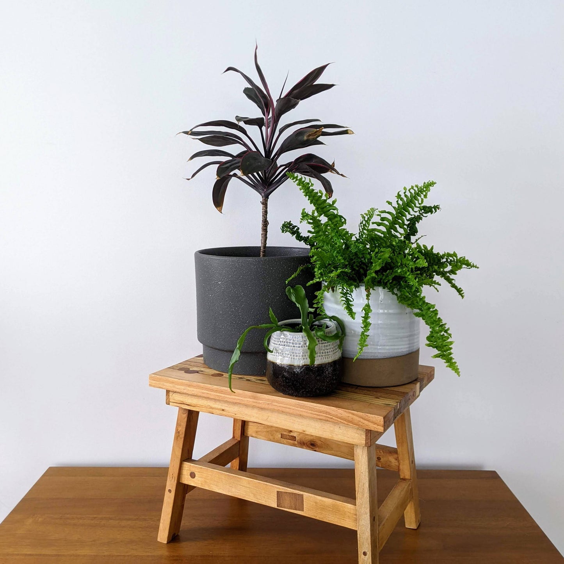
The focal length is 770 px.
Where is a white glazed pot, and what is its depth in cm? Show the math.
Pixel: (381, 339)
Opposite edges: (354, 290), (399, 384)
Size in the image = sqrt((399 - 354)^2 + (384 - 290)^2) = 104 px
True size: about 14.3 cm
Depth = focal length * true size / size in the image = 770 * 14.3 / 104 = 105.9 cm
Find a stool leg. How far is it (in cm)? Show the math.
Pixel: (173, 475)
Opposite edges: (166, 541), (188, 409)
Size in the image = sqrt((188 - 166)^2 + (541 - 409)^2) = 134 px
True size: about 20.1 cm
Depth = focal length * true size / size in the image = 770 * 20.1 / 134 = 115.5 cm
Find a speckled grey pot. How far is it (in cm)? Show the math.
Pixel: (243, 299)
Opposite edges: (210, 367), (270, 248)
Size in the image = sqrt((270 - 210)^2 + (367 - 248)^2) = 133 px
True size: about 19.5 cm
Depth = focal length * true size / size in the image = 770 * 19.5 / 133 = 112.9 cm
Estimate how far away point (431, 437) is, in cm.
142.5
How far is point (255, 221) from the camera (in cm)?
138.4
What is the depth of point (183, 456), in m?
1.15
